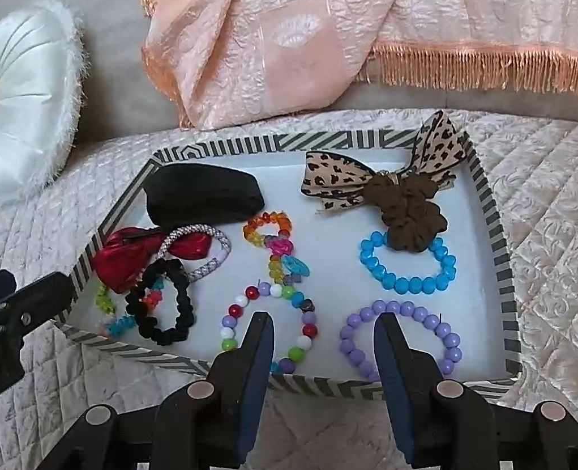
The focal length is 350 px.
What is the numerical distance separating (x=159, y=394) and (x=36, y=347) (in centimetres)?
16.2

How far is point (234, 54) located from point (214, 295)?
318 mm

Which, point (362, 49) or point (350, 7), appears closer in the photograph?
point (350, 7)

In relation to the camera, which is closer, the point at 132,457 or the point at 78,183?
the point at 132,457

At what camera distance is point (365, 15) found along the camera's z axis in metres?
0.317

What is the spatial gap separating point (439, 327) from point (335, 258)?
0.305 ft

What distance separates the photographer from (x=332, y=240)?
0.269 m

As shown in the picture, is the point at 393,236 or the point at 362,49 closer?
the point at 393,236

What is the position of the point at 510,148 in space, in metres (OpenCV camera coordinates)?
(0.230, -0.091, 0.305)

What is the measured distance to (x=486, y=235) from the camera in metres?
0.219

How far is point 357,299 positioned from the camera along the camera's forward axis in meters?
0.228

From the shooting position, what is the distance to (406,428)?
0.070m

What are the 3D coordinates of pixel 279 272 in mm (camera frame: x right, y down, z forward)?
(-7, 27, 256)

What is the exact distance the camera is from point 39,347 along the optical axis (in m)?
0.257

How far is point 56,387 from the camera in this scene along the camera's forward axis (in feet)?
0.733

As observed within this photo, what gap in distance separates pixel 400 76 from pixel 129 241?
0.339 metres

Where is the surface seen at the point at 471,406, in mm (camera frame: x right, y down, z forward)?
(41, 40, 66)

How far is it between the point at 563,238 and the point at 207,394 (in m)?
0.279

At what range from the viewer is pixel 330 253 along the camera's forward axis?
0.855 ft

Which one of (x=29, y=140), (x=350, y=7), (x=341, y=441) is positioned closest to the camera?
(x=341, y=441)

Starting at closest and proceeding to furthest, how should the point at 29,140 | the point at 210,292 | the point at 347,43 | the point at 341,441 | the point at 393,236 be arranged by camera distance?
the point at 341,441 < the point at 393,236 < the point at 210,292 < the point at 347,43 < the point at 29,140

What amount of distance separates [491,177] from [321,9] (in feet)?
0.843

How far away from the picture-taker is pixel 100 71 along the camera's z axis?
20.03 inches
